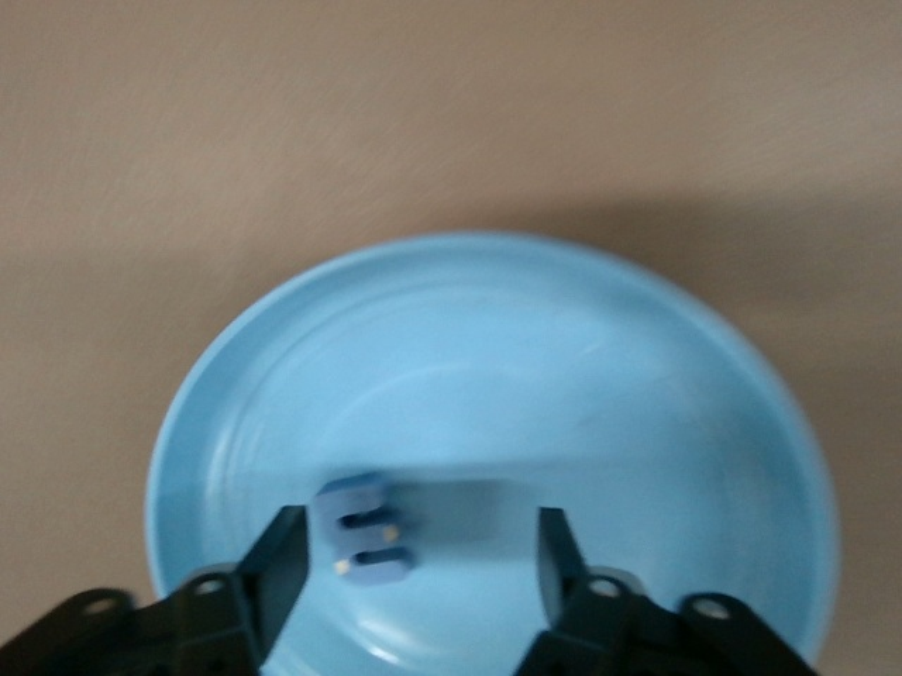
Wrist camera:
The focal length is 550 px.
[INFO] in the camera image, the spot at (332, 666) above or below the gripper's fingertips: below
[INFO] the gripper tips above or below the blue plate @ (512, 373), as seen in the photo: below
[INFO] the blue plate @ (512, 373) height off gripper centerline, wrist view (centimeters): 5 up
